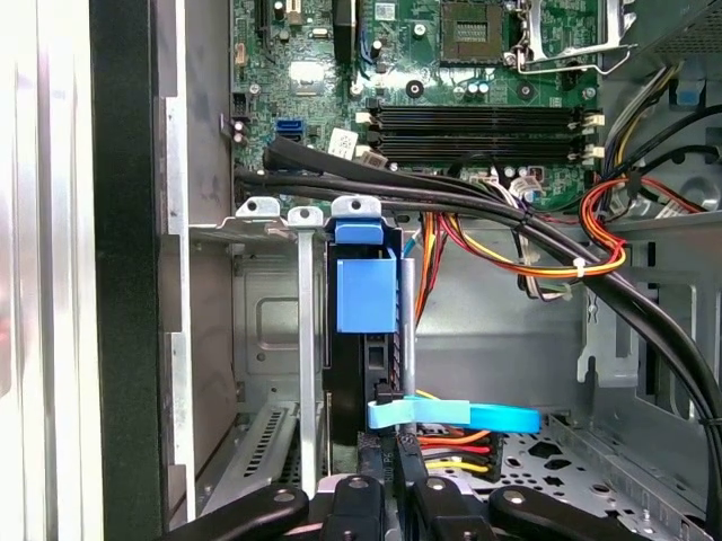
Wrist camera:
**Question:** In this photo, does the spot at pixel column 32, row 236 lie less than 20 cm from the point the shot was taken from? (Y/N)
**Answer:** N

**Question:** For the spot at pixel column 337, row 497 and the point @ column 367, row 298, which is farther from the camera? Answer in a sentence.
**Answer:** From the camera's viewpoint, the farther of the spot at pixel column 337, row 497 and the point @ column 367, row 298 is the point @ column 367, row 298.

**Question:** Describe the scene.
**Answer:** The inside of an open desktop computer case is seen from above, with a green circuit board at the top and bundles of black and colored cables running across it. Blue plastic parts and metal brackets sit in the middle of the grey metal case. A black gripper reaches in from the bottom edge.

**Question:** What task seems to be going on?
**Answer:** A robot gripper seems to be working on parts or cables inside an open computer.

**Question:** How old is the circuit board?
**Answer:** I can't tell the circuit board's age from a photo.

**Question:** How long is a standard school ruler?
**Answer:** A standard school ruler is usually about 30 centimeters, or 12 inches, long.

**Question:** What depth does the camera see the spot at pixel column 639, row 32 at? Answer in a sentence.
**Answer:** Seen from the camera, the spot at pixel column 639, row 32 lies at a depth of 26.8 cm.

